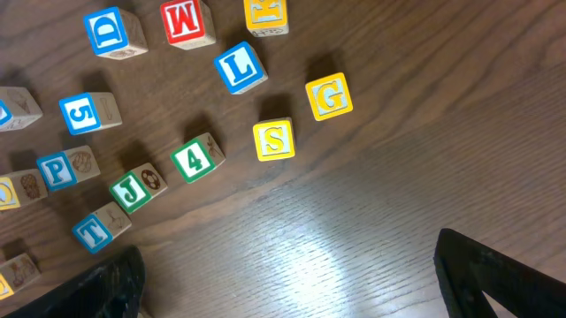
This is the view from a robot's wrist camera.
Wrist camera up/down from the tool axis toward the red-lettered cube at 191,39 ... up
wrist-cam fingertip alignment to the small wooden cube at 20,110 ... 0.230 m left and 0.005 m up
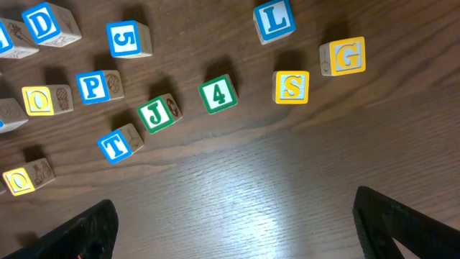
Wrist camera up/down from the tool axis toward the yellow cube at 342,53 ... up
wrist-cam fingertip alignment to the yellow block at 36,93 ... 0.197 m left and 0.005 m up
